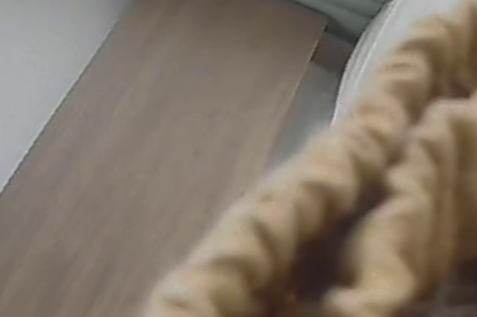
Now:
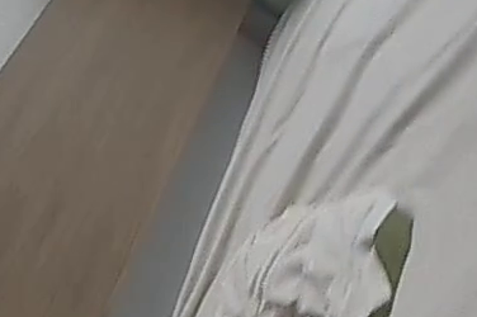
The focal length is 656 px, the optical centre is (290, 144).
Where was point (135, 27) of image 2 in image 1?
[196, 67]
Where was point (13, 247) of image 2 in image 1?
[59, 314]
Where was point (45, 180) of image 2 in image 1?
[95, 239]
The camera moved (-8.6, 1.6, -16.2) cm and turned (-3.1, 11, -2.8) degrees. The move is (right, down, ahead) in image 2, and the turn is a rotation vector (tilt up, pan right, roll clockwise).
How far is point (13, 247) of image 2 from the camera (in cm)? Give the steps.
In image 1: (59, 314)
Lens distortion: too large to triangulate
Depth by eye ≈ 109.3 cm
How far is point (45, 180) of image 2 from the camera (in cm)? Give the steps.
In image 1: (95, 239)
Lens distortion: too large to triangulate
Depth by eye ≈ 117.1 cm
